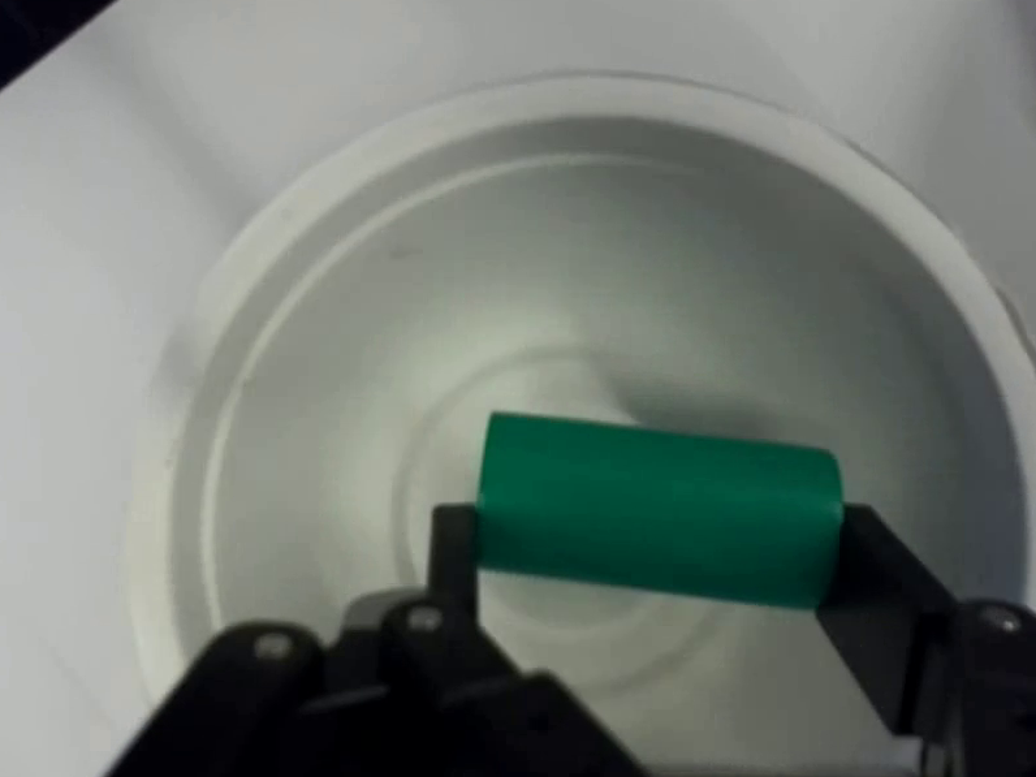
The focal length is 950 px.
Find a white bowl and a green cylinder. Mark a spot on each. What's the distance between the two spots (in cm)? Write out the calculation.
White bowl: pixel (605, 249), depth ≈ 18.7 cm
Green cylinder: pixel (617, 505), depth ≈ 16.2 cm
Offset across the image ≈ 4.9 cm
Depth offset = 18.7 − 16.2 = 2.5 cm
Straight-line distance = √(offset across the image² + depth offset²) = √(4.9² + 2.5²) = 5.5 cm
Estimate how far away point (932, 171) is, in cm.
21.4
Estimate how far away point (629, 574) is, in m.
0.166
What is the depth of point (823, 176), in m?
0.156
